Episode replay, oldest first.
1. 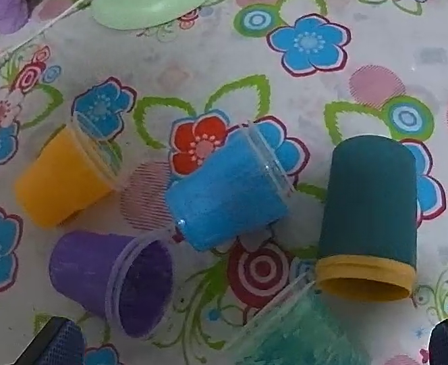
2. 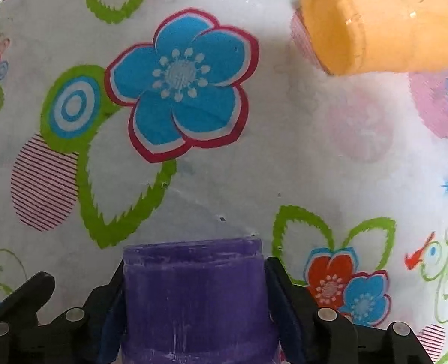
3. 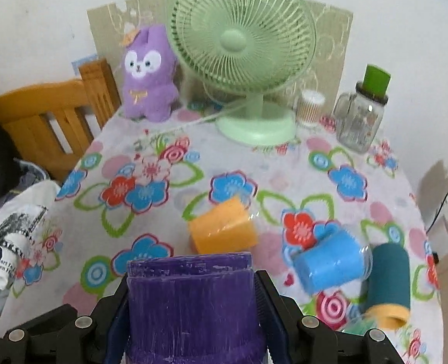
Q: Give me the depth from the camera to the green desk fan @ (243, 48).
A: approx. 0.288m
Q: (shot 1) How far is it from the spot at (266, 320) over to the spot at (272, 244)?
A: approx. 0.101m
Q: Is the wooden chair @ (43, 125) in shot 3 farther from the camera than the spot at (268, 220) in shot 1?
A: yep
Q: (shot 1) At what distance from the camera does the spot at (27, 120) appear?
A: approx. 0.429m
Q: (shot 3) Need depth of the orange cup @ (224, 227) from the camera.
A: approx. 0.267m
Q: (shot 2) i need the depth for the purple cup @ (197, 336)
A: approx. 0.068m
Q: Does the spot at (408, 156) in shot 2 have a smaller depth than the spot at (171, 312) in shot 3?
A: nope
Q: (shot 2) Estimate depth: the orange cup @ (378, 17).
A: approx. 0.084m
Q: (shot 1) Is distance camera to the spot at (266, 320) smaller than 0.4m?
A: yep
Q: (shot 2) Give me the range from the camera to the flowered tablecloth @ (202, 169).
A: approx. 0.134m
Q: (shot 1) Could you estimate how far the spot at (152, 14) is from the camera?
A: approx. 0.457m
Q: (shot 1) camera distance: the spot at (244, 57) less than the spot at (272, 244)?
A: nope
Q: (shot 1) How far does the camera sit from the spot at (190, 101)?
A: approx. 0.393m
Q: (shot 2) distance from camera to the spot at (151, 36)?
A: approx. 0.139m
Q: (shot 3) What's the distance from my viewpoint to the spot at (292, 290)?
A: approx. 0.272m
